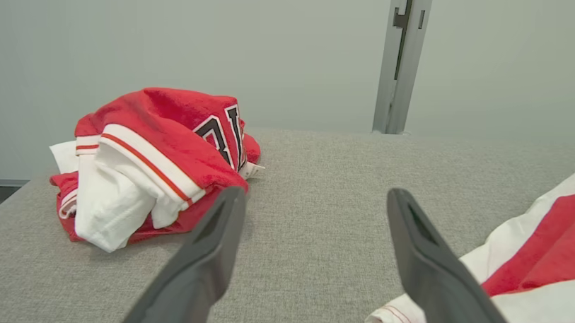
<question>ok so the spot at [445, 154] and the spot at [86, 176], which one is further away from the camera in this shot
Reply in plain English.</question>
<answer>That's the spot at [445, 154].</answer>
<question>Say the depth of the spot at [452, 279]. (in inches) Reply in plain English.</question>
<answer>That's 2.8 in.</answer>
<question>Distance of the spot at [10, 301] from the lens in inches? Reply in plain English.</question>
<answer>It's 8.9 in away.</answer>
<question>From where this photo was taken, how far away is the spot at [459, 92] in inches? Reply in plain English.</question>
<answer>It's 29.0 in away.</answer>
<question>how far away is the spot at [471, 174] from the camera in this shot
(in inches) Reply in plain English.</question>
<answer>Close to 14.3 in.</answer>
<question>From the camera, how far is the spot at [116, 313] in inches? Reply in plain English.</question>
<answer>Estimated at 8.6 in.</answer>
<question>Straight-line distance, the spot at [452, 279] to the spot at [471, 174] in inches? Reply in plain English.</question>
<answer>That's roughly 13.2 in.</answer>
